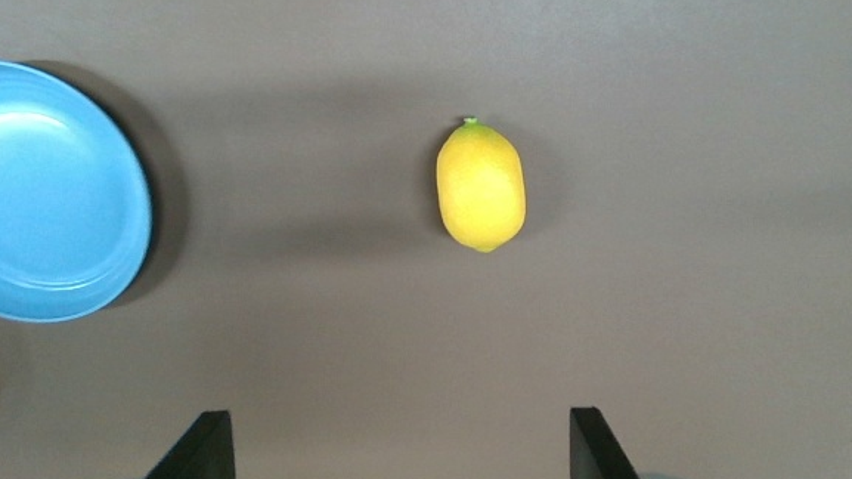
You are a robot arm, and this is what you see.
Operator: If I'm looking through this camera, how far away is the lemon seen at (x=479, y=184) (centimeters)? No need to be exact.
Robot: 37 cm
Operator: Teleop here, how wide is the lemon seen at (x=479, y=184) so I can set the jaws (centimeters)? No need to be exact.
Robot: 6 cm
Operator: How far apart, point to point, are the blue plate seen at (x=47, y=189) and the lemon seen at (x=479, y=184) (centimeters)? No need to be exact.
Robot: 32 cm
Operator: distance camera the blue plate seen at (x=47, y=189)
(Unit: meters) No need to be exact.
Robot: 0.42 m
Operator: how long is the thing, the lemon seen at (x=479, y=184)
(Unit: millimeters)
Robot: 94 mm
